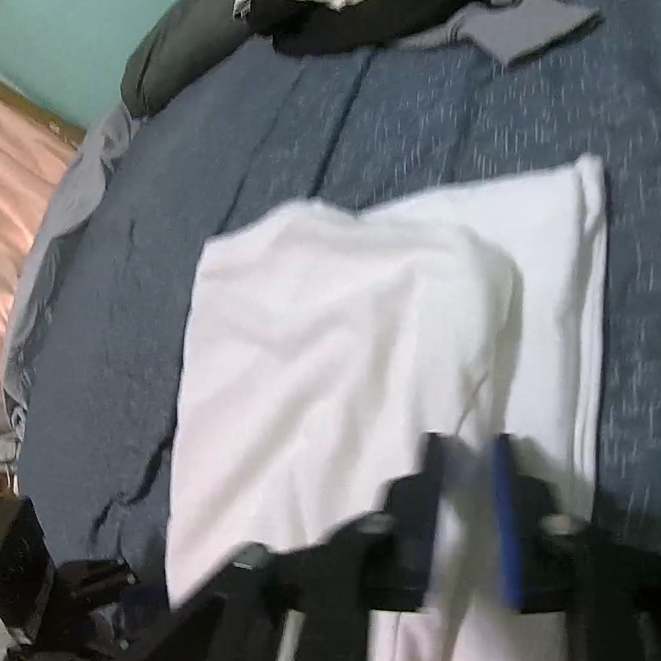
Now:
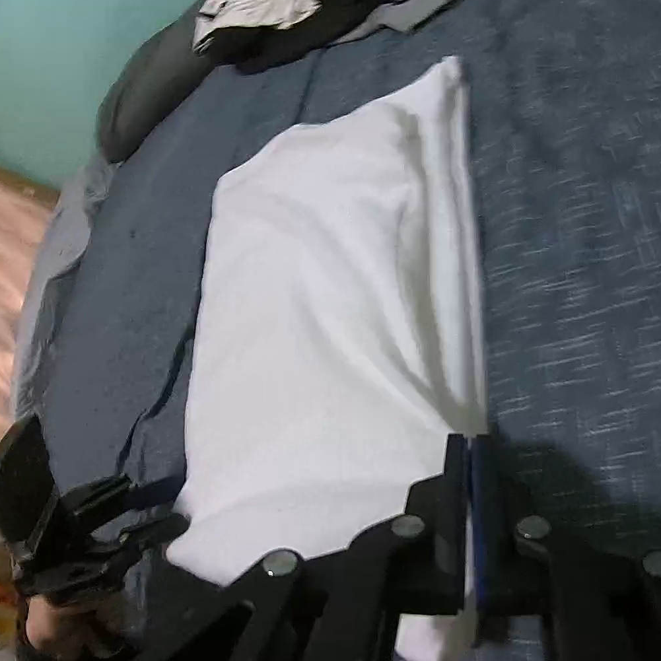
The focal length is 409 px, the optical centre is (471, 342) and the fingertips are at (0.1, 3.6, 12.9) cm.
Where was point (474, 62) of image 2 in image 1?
[620, 172]
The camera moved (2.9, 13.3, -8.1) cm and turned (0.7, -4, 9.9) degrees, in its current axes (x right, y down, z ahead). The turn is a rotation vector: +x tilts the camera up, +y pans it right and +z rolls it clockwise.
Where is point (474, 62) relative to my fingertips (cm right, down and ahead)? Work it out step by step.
In image 1: (620, 172)
Lens distortion: too large to triangulate
Depth ≈ 23.3 cm
Right of the camera ≈ 0.2 cm
Down from the camera ≈ -19.2 cm
Offset = (right, down, depth) - fingertips = (0.2, -19.2, 23.3) - (0.1, 3.6, 12.9) = (0.1, -22.8, 10.4) cm
Is that point where the fingertips would close? no
